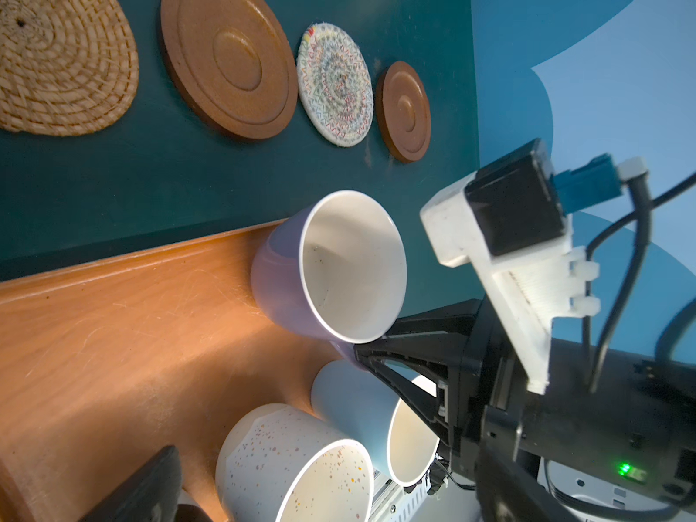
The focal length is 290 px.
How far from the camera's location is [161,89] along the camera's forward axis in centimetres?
19.7

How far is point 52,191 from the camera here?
0.155m

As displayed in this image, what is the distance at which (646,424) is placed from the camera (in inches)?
5.17

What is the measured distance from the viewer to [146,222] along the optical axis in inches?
7.39

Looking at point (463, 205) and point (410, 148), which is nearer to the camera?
point (463, 205)

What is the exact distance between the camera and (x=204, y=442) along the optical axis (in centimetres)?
20.7

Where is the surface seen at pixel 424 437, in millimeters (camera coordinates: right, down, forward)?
(68, 149, 258)

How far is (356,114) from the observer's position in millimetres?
328

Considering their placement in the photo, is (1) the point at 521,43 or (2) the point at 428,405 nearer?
(2) the point at 428,405

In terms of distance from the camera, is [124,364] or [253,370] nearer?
[124,364]

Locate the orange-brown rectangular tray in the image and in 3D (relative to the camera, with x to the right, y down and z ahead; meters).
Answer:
(72, 338), at (-0.161, 0.042, 0.156)

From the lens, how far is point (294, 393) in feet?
0.882

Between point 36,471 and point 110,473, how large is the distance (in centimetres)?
3.7

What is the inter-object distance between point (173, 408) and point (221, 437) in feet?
0.154

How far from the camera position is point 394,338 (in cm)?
19.2

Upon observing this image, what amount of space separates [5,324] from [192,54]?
18.9 cm

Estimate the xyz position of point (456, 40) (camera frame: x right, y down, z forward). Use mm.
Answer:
(170, -325, 512)

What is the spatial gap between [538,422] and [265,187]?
9.31 inches
